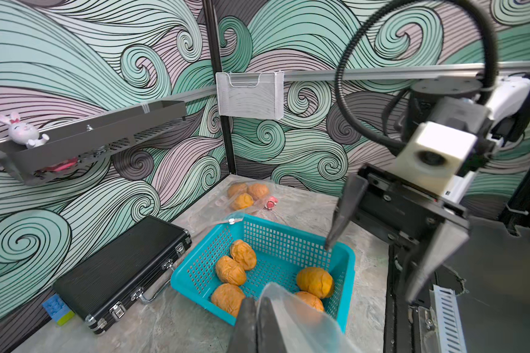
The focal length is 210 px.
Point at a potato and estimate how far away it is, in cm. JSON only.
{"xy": [230, 270], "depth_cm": 52.5}
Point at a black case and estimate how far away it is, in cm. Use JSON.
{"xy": [101, 286], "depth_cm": 50.5}
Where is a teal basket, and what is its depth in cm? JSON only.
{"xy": [289, 249], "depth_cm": 55.8}
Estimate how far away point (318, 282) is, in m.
0.461
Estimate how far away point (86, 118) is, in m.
0.529
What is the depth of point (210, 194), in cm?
91.6
